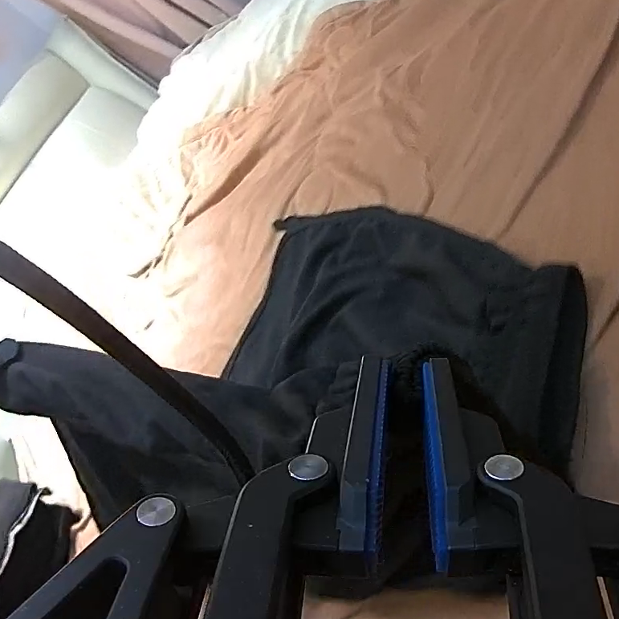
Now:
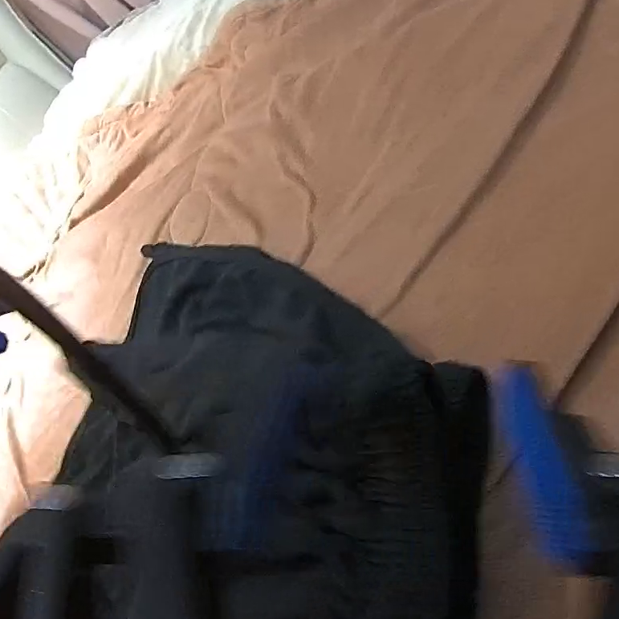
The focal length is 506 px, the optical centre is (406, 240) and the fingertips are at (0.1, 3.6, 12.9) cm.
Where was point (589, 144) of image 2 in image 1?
out of view
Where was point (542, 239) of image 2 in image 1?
[611, 168]
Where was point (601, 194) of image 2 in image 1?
out of view
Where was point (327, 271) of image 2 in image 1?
[447, 215]
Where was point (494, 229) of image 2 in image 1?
[576, 166]
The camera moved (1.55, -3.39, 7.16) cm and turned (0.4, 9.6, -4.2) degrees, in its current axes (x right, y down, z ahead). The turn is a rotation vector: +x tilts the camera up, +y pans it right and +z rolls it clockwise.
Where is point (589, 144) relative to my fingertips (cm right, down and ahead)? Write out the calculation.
Same point in image 1: out of view, so can't triangulate
Estimated depth: about 24.3 cm
Right of the camera: about 9.4 cm
Down from the camera: about -4.9 cm
Offset = (right, down, depth) - fingertips = (9.4, -4.9, 24.3) - (0.1, 3.6, 12.9) = (9.3, -8.5, 11.4) cm
Between the fingers? no
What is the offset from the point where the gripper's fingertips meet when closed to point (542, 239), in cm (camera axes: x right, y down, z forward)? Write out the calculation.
Same point in image 1: (611, 168)
Lens distortion: too large to triangulate
Estimated depth: about 22.8 cm
Right of the camera: about 6.3 cm
Down from the camera: about 0.0 cm
Offset = (right, down, depth) - fingertips = (6.3, 0.0, 22.8) - (0.1, 3.6, 12.9) = (6.2, -3.6, 9.9) cm
Between the fingers? no
